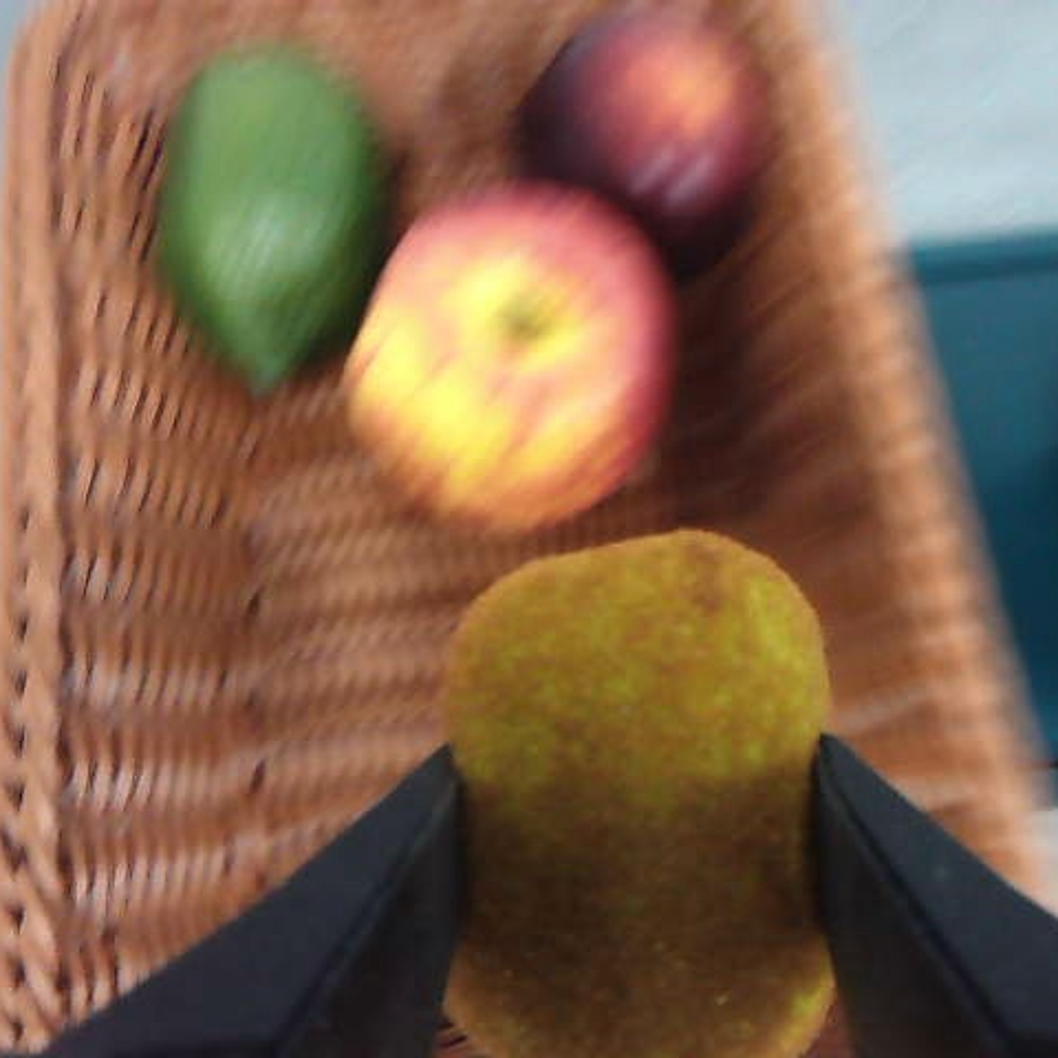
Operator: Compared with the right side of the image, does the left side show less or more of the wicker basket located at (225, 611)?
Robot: More.
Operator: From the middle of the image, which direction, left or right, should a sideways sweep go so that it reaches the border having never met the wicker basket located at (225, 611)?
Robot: Right.
